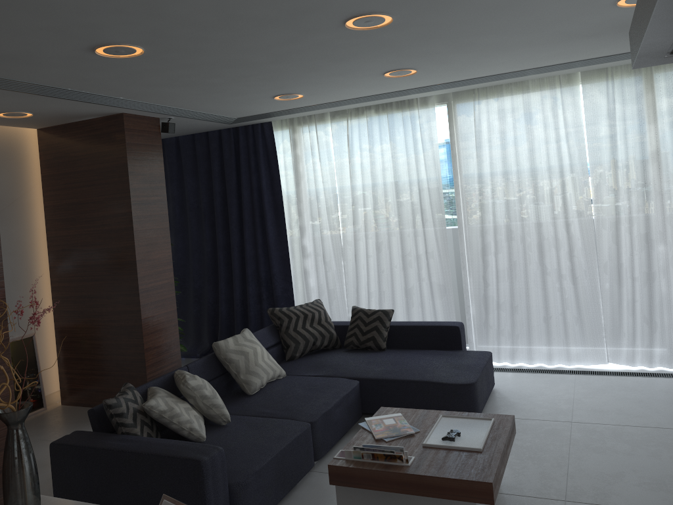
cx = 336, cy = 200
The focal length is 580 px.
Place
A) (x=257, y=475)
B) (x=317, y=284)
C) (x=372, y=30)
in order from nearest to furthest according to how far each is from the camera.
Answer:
(x=257, y=475) → (x=372, y=30) → (x=317, y=284)

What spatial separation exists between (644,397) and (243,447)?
297 centimetres

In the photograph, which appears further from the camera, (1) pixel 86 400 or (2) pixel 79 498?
(1) pixel 86 400

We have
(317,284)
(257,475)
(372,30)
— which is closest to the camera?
(257,475)

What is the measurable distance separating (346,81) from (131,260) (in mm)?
2361

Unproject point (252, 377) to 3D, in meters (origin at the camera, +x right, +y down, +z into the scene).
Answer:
(-0.60, 1.26, 4.16)

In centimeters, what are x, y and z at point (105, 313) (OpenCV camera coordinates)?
(-202, 99, 509)

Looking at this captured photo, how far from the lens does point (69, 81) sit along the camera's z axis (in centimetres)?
372

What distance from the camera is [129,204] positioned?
4.94 metres

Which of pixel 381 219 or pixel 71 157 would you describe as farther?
pixel 381 219

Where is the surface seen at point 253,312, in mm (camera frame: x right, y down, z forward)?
(-911, 1226, 6358)

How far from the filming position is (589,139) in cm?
500

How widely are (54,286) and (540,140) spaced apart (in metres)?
4.60

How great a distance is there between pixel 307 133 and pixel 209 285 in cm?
206

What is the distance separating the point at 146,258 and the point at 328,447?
2327mm

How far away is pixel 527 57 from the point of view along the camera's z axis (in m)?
4.22

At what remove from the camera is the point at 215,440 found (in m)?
3.34

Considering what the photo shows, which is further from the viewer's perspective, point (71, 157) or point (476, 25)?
point (71, 157)

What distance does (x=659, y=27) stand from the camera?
2.26 ft

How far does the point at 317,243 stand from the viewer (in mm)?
6136

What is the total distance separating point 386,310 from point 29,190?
11.3 ft

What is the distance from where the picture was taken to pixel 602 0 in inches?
119

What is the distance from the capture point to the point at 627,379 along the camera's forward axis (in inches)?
184
